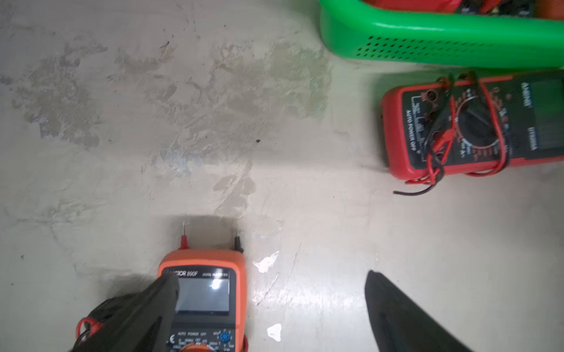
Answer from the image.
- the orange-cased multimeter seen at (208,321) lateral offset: 57 mm left
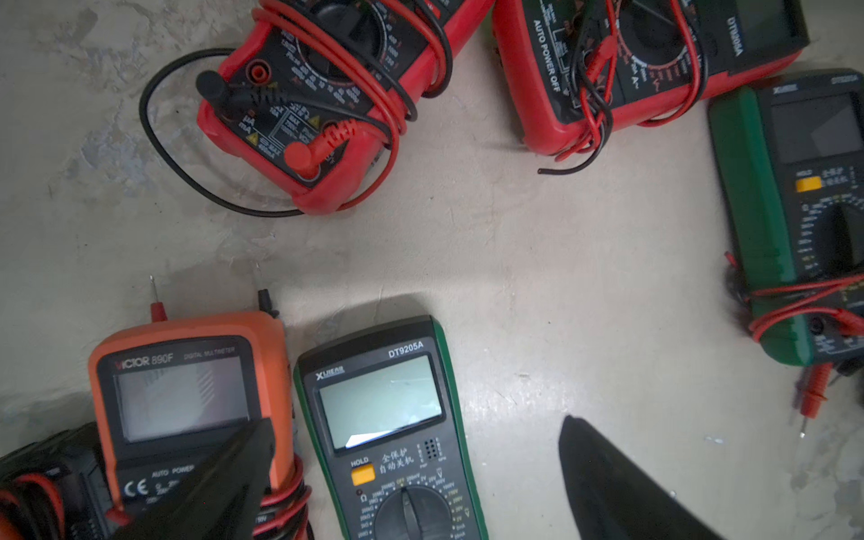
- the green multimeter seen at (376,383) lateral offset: 23 mm left
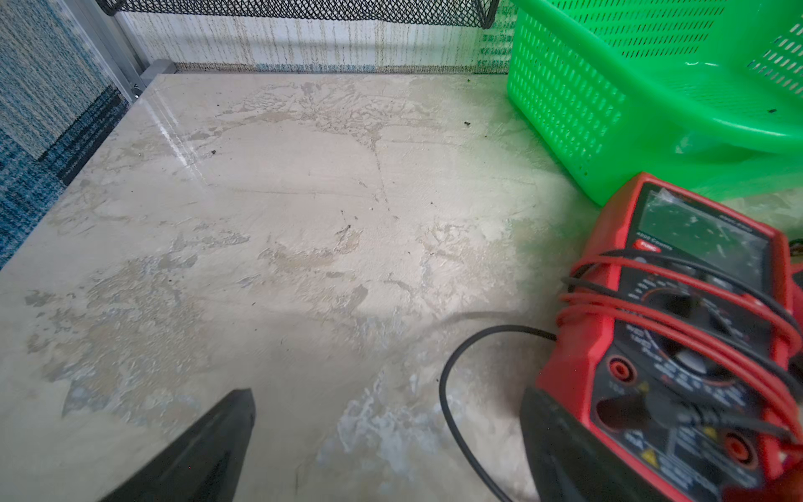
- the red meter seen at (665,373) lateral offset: 111 mm right
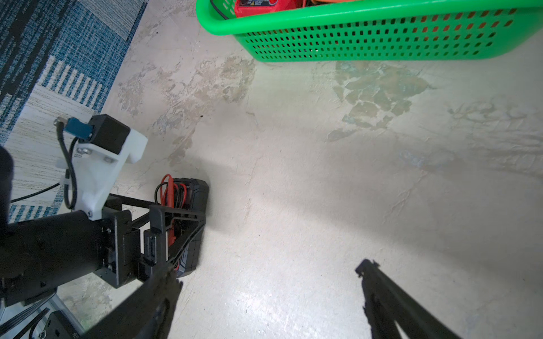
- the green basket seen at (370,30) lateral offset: 96 mm right
